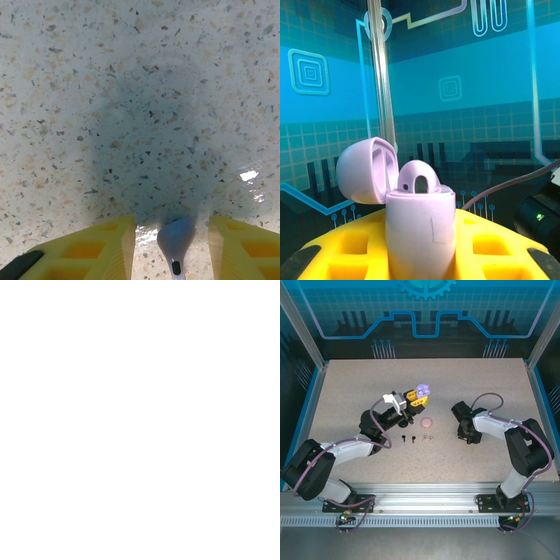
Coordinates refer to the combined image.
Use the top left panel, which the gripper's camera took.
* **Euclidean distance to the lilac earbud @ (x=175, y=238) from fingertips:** 5 mm.
